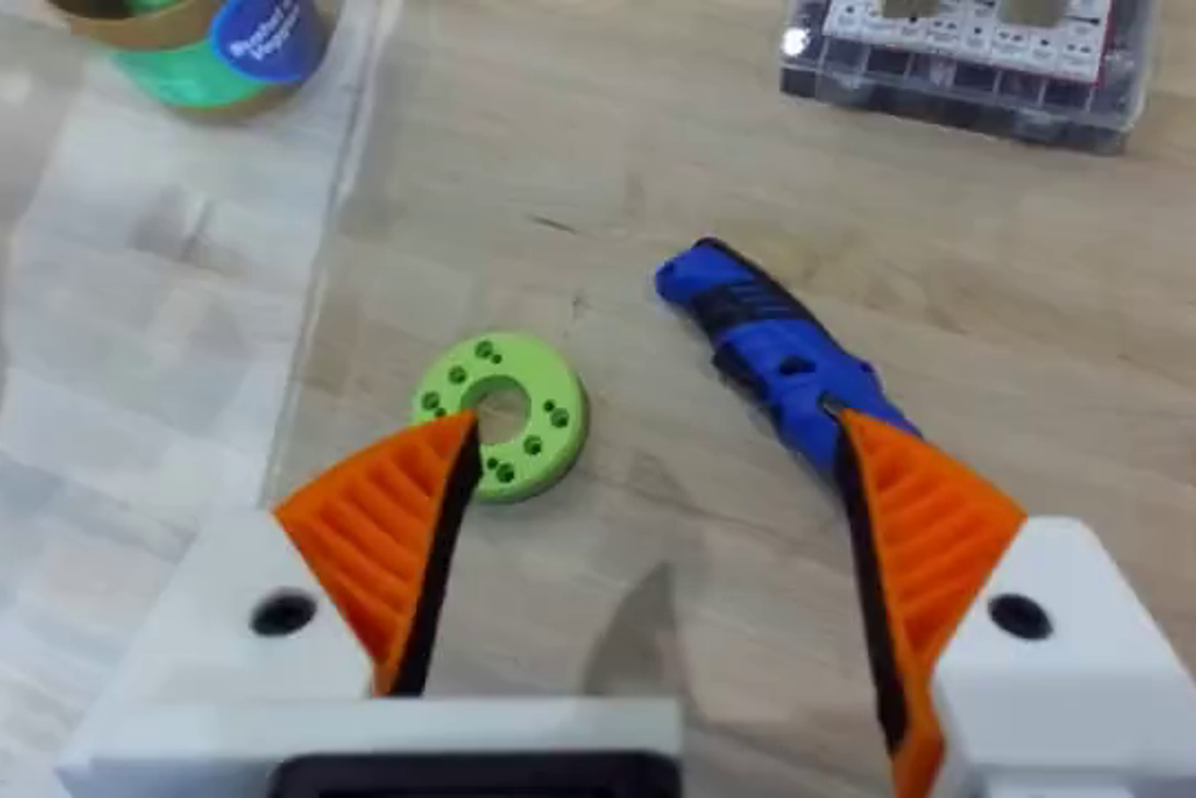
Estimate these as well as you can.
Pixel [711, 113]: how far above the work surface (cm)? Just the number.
0.0
